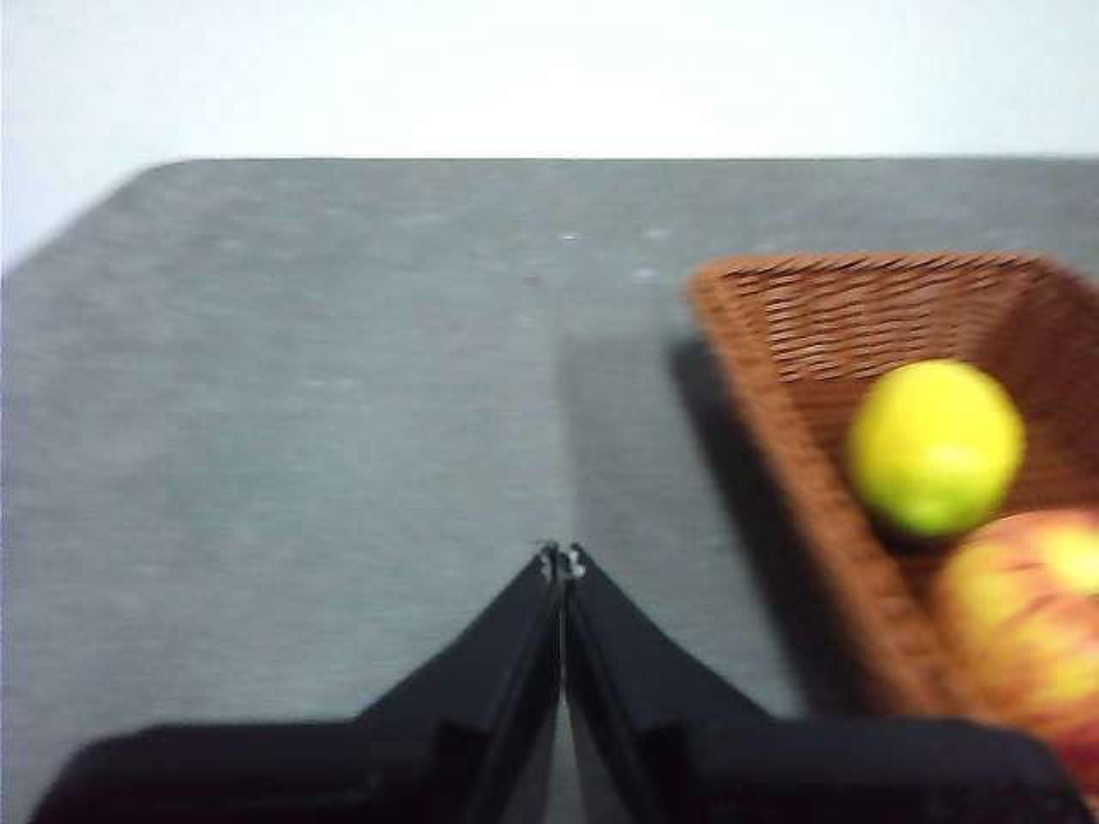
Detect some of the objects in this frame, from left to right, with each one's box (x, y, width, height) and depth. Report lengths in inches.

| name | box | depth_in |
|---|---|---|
| brown wicker basket | [689, 252, 410, 469] | 15.3 |
| red and yellow apple | [932, 508, 167, 285] | 7.4 |

